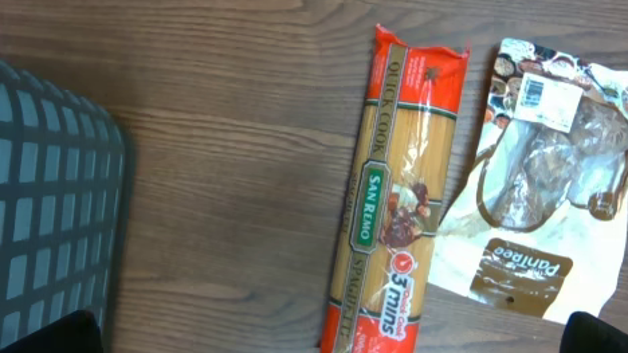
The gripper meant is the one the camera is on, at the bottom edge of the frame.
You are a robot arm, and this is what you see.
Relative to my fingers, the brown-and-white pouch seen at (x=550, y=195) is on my right.
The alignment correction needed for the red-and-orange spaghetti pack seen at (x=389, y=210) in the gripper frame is 5.5 centimeters right and 11.1 centimeters down.
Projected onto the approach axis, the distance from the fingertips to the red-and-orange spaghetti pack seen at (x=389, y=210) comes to 25.0 centimeters.
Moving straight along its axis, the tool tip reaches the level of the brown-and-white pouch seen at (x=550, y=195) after 25.5 centimeters.
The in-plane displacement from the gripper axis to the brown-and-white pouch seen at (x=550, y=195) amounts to 19.2 centimeters right and 9.9 centimeters down.
